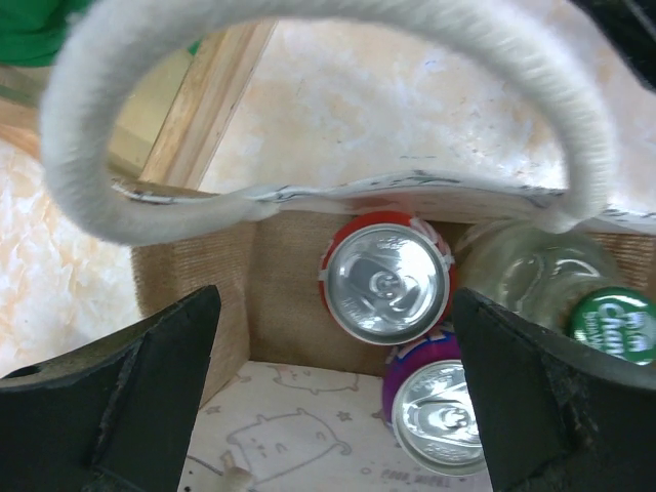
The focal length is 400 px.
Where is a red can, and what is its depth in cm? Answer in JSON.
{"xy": [385, 271], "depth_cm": 17.6}
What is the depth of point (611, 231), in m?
0.168
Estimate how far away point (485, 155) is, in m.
0.277
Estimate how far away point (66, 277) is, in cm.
32.9
